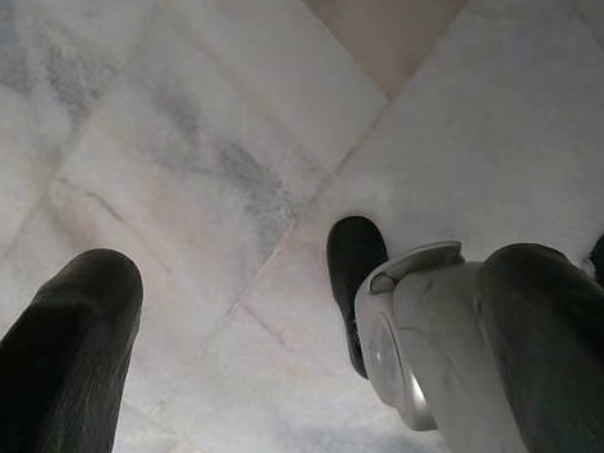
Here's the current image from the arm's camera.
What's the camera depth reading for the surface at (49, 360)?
6.2 centimeters
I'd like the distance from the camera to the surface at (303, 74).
55.8 centimeters
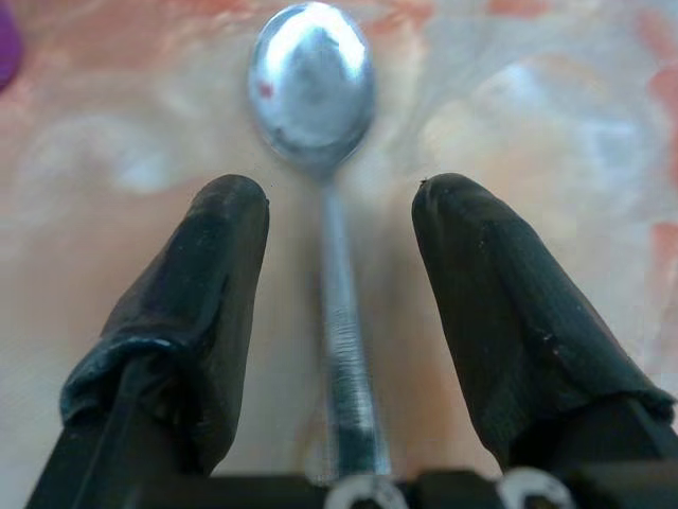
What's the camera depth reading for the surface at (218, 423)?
6.2 centimeters
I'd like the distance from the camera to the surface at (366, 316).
10.8 centimeters
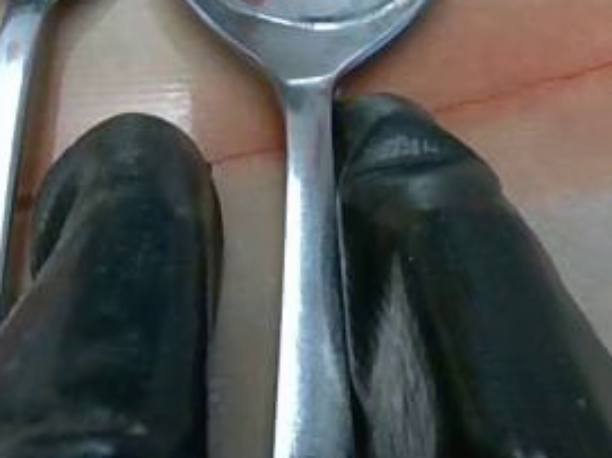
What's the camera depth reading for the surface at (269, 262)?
9.9 centimeters
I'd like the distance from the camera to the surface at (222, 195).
10.0 centimeters
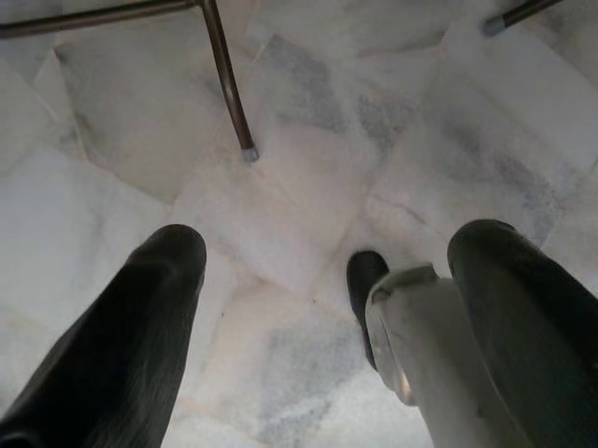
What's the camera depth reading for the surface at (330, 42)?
54.8 centimeters
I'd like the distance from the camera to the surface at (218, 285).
55.9 centimeters
